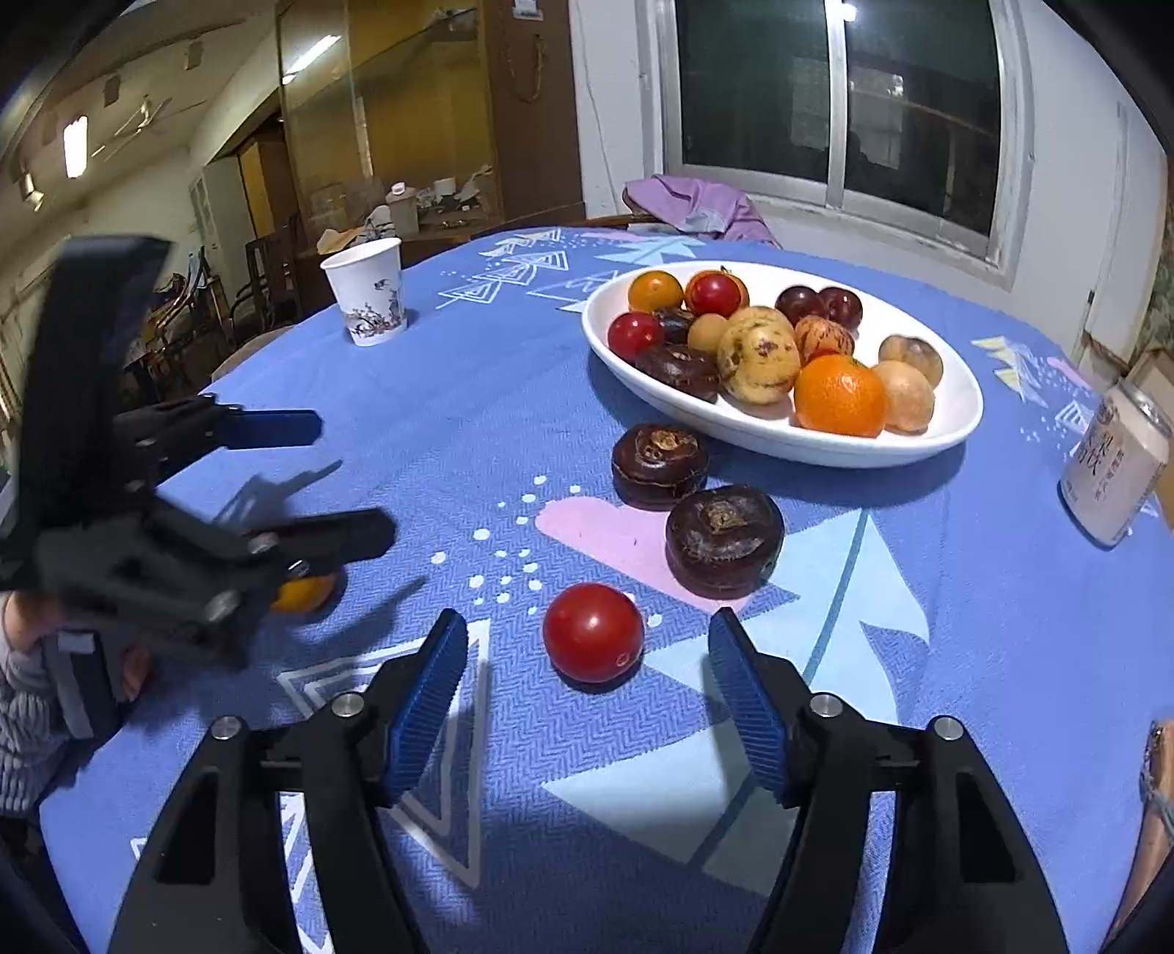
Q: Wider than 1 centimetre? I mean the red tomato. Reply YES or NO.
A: YES.
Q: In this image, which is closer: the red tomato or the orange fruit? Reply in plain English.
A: The red tomato is closest.
